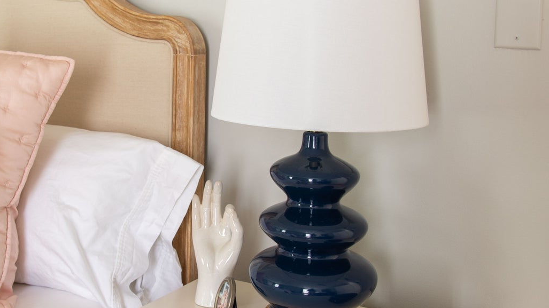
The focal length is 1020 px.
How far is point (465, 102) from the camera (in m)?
1.803
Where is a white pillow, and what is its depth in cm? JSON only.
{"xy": [103, 216], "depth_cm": 197.3}
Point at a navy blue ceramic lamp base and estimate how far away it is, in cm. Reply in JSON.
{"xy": [312, 250], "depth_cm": 168.8}
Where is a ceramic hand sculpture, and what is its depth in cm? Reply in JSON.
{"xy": [214, 242], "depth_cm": 187.0}
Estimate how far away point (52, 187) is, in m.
2.005
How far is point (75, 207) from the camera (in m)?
1.973
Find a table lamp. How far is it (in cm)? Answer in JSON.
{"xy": [320, 91], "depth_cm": 153.6}
